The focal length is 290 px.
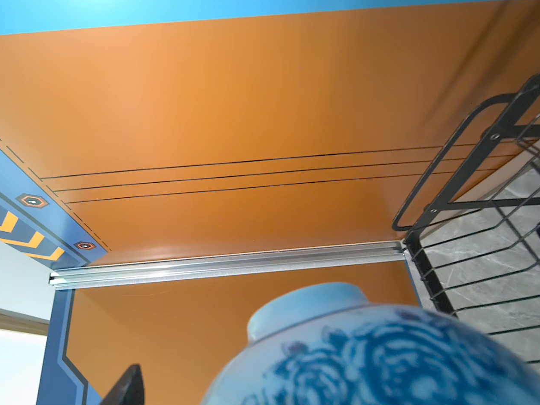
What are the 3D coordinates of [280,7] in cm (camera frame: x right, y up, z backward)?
(0.7, 15.8, -26.4)

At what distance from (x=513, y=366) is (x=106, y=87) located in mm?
345

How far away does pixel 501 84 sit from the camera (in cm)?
40.1

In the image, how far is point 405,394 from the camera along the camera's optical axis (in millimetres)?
63

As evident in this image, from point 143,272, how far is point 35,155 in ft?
1.497

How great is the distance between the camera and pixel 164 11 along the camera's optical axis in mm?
242

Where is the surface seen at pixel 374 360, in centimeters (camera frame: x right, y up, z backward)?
(2.3, -3.3, -6.9)

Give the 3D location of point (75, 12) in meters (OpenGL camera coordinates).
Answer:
(-0.163, 0.149, -0.224)

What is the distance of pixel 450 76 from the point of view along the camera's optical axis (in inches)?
14.76

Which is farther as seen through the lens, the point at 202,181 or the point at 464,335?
the point at 202,181

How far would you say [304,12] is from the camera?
0.892 ft

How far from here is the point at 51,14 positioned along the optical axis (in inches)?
8.68

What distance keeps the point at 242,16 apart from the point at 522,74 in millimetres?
338

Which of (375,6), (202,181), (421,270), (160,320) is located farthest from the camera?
(160,320)

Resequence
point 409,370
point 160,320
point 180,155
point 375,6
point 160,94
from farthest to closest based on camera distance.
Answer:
1. point 160,320
2. point 180,155
3. point 160,94
4. point 375,6
5. point 409,370

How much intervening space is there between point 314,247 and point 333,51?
57.3cm

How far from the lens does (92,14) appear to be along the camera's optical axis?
8.97 inches

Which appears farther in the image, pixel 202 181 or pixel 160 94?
pixel 202 181

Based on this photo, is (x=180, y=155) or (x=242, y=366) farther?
(x=180, y=155)

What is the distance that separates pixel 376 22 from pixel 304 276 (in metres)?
0.629

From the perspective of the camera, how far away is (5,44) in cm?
22.8

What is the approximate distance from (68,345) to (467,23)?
913 millimetres

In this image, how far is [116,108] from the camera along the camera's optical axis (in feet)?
1.019
